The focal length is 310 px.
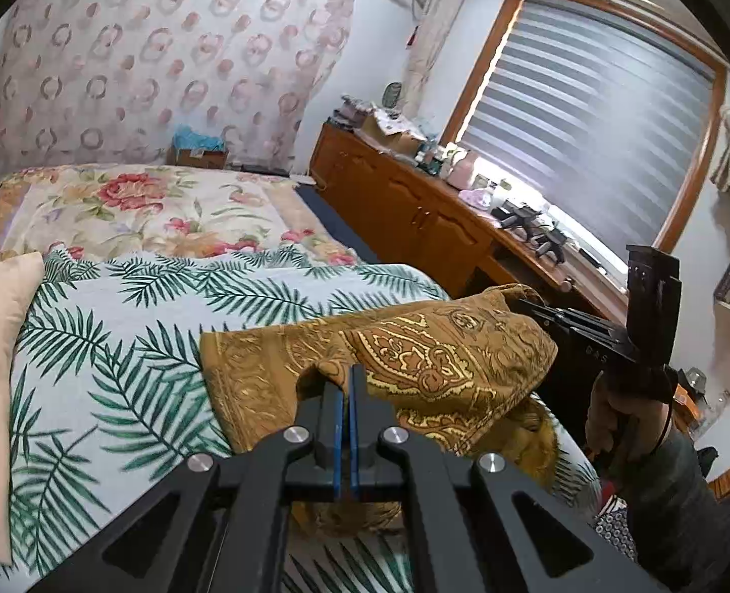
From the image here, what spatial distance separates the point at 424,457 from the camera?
0.228 feet

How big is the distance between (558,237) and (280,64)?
184.8cm

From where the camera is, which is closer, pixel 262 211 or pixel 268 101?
pixel 262 211

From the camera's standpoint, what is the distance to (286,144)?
1.92m

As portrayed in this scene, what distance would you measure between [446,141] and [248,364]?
198.4cm

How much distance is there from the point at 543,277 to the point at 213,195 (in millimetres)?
1316

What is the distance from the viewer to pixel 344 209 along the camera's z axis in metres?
1.95

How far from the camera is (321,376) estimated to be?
0.11 metres

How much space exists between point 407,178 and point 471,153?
0.41 metres

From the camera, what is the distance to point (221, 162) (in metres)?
1.52

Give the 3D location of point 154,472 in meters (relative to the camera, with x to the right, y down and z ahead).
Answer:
(-0.129, 0.112, 0.138)

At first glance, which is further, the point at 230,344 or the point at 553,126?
the point at 553,126

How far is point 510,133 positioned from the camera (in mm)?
1521

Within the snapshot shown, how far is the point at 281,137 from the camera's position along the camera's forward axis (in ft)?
6.10

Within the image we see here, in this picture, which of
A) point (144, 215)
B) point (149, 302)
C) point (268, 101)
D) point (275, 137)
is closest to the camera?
point (149, 302)

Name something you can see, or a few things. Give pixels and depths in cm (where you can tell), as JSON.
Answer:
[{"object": "floral blanket", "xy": [148, 209], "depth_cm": 77.9}, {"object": "palm-leaf sheet", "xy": [113, 340], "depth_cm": 18.8}, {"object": "cluttered wooden dresser", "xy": [431, 209], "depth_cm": 145.8}, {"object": "golden-brown patterned garment", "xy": [431, 356]}]

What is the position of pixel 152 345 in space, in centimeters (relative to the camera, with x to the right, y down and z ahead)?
(-17.1, 4.1, 20.6)

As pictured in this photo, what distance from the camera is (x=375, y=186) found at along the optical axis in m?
1.72
